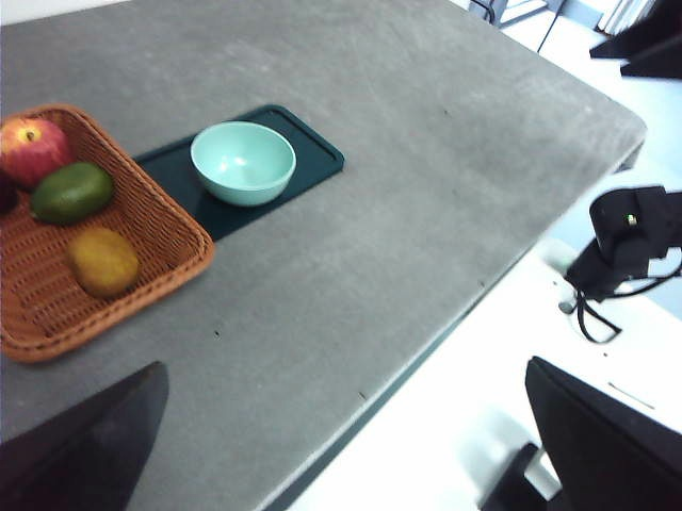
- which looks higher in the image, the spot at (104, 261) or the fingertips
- The spot at (104, 261).
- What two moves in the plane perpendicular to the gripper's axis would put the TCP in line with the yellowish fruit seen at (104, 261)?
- 22.6 cm to the left, 9.1 cm down.
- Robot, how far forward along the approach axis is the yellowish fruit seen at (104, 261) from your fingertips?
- Approx. 31.3 cm.
